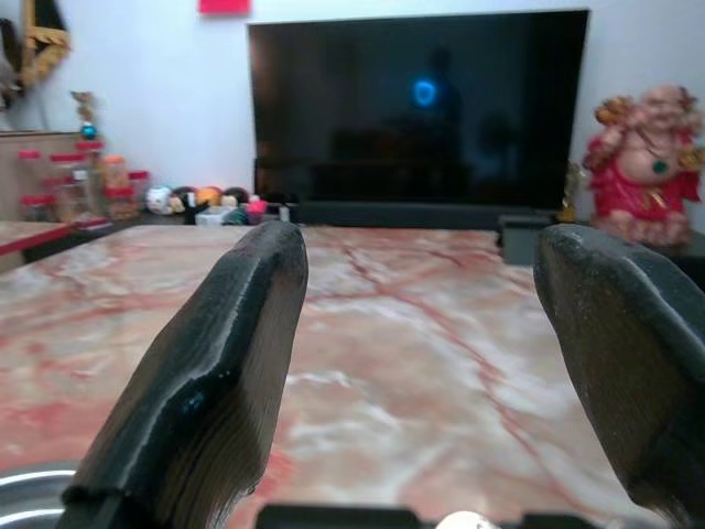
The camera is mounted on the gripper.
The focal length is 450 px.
Prompt: Out of the surface at 568,368 and the surface at 514,478, which one is the farther away?
[A] the surface at 568,368 [B] the surface at 514,478
Response: B

Prompt: Out of the surface at 300,304 and the surface at 642,297, which one is the farther away?
[A] the surface at 300,304 [B] the surface at 642,297
Response: A

Prompt: Say the depth of the surface at 55,297.
[A] 21.8 inches [B] 14.2 inches
Response: A

Prompt: Say the depth of the surface at 477,299.
[A] 48.6 inches [B] 20.2 inches [C] 31.3 inches [D] 75.5 inches
Response: B

